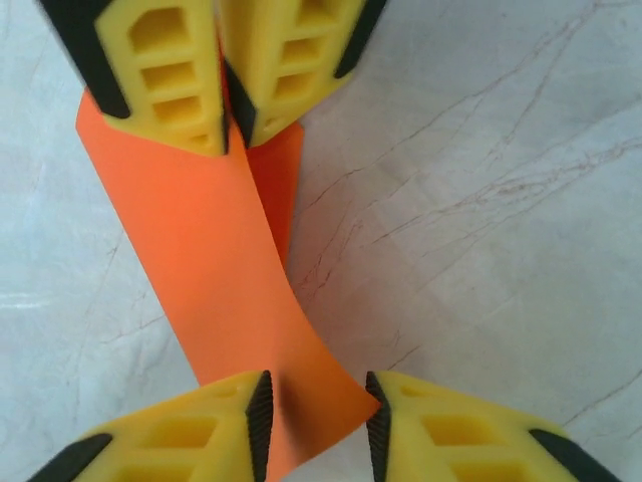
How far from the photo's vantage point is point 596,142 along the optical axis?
9.8 centimetres

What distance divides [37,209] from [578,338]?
256 mm

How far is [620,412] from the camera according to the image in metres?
0.09

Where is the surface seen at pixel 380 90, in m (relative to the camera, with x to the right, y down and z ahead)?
(0.021, -0.048, 0.125)

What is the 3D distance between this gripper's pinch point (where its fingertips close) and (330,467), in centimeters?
5.3

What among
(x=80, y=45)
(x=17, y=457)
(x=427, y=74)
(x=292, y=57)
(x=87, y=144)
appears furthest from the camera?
(x=17, y=457)

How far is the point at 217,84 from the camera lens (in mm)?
87

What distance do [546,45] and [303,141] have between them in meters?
0.08

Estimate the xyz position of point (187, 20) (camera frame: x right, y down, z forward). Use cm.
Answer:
(-2.3, -4.0, 7.1)

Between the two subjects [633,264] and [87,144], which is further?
[87,144]

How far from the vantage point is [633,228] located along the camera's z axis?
94 millimetres

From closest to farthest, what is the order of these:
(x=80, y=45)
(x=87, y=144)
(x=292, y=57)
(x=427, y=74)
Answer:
(x=80, y=45)
(x=292, y=57)
(x=427, y=74)
(x=87, y=144)

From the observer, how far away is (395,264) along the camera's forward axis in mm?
121

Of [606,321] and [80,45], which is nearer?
[80,45]

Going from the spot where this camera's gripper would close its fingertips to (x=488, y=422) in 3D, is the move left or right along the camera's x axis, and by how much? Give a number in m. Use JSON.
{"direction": "right", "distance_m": 0.028}

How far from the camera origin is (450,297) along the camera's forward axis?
11.3 cm

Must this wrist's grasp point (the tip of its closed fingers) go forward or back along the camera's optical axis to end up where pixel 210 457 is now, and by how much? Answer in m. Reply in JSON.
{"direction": "back", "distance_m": 0.036}

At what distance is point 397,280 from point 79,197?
17.0 cm

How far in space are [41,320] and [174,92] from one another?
0.626 feet

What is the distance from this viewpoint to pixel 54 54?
0.710 feet

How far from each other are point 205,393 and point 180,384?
0.315 ft

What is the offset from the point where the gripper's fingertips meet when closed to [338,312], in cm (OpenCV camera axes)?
(0.7, -1.2, 3.7)

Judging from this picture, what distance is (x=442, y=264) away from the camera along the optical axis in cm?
11.4

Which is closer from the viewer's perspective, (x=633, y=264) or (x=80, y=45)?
(x=80, y=45)

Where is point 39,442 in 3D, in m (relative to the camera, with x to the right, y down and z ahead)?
(-0.148, 0.107, 0.209)

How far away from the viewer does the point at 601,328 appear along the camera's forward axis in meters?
0.10

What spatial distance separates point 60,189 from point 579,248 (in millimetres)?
233
